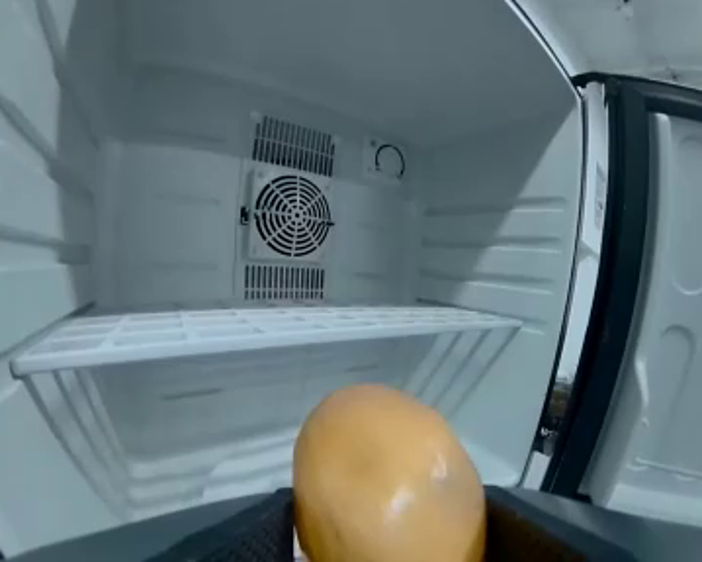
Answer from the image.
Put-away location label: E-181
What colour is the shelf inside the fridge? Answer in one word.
White

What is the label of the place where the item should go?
E-181

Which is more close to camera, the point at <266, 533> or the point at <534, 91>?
It looks like the point at <266, 533> is nearer.

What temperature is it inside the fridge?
I can't tell the temperature from the photo.

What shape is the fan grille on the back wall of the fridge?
Round, like a circle

